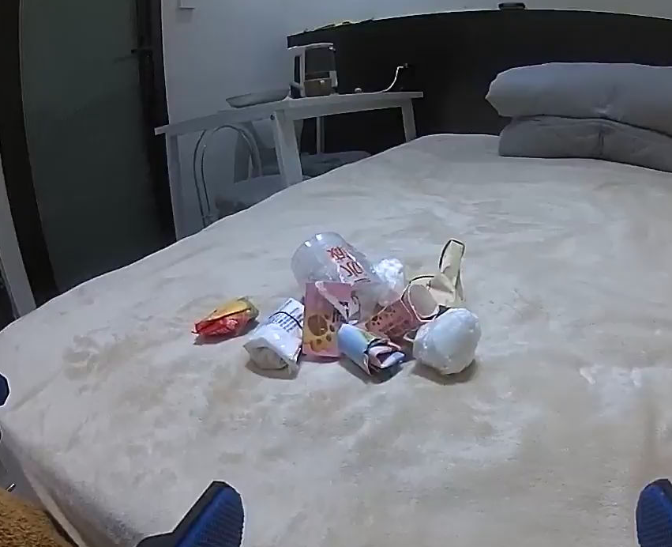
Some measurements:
Along the camera's viewing axis, the surface at (89, 290) is 65 cm out.
The estimated depth of the surface at (444, 487) from the camera is 26 cm.
In this image, the depth of the surface at (130, 164) is roughly 165 cm.
The z-distance from the camera to the surface at (635, 238) is 59 cm.
The segment joining the surface at (369, 212) and the surface at (635, 238) has a length of 45 cm.
